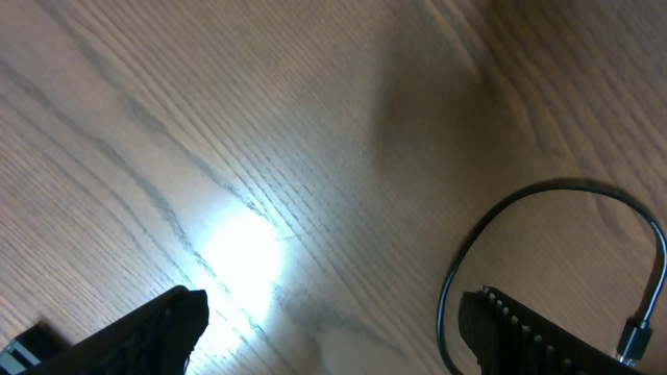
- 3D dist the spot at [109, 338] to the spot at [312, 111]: 20.2 cm.
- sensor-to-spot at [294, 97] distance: 24.6 cm.
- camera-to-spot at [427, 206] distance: 25.4 cm.
